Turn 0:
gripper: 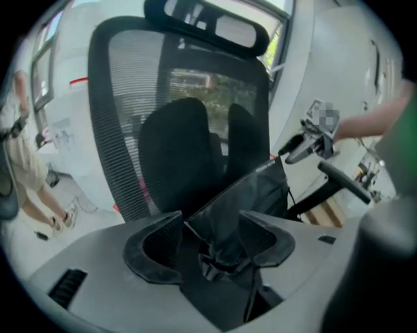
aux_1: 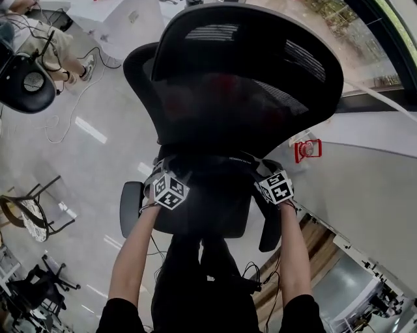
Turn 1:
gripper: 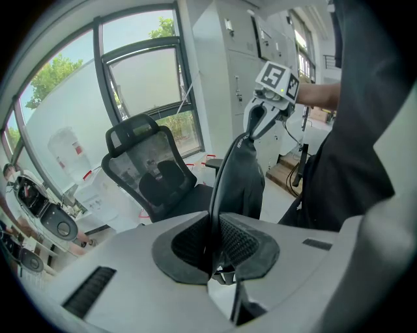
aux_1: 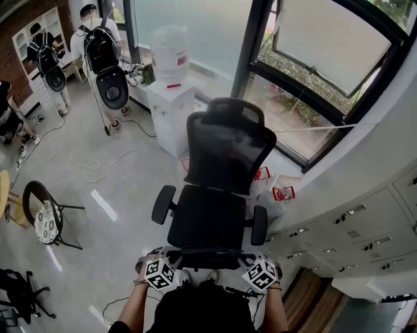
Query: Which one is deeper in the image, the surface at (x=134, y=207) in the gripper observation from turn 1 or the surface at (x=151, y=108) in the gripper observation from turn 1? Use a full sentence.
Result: Comparing how far the surface at (x=151, y=108) in the gripper observation from turn 1 and the surface at (x=134, y=207) in the gripper observation from turn 1 are from the camera, the farther is the surface at (x=151, y=108) in the gripper observation from turn 1.
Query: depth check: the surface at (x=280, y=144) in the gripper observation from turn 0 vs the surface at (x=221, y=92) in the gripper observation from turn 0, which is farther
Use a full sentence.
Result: Given the surface at (x=280, y=144) in the gripper observation from turn 0 and the surface at (x=221, y=92) in the gripper observation from turn 0, the farther one from the lens is the surface at (x=280, y=144) in the gripper observation from turn 0.
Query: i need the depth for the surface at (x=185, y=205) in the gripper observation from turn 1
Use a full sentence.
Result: The surface at (x=185, y=205) in the gripper observation from turn 1 is at a depth of 69.9 centimeters.
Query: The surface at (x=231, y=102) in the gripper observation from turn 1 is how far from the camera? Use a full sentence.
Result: Judging by eye, the surface at (x=231, y=102) in the gripper observation from turn 1 is 58.6 centimeters from the camera.
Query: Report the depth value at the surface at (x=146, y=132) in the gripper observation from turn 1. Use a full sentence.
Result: Judging by eye, the surface at (x=146, y=132) in the gripper observation from turn 1 is 56.8 centimeters from the camera.
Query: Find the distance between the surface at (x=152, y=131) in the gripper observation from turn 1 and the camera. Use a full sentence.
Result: The surface at (x=152, y=131) in the gripper observation from turn 1 appears at a camera distance of 60.0 centimeters.
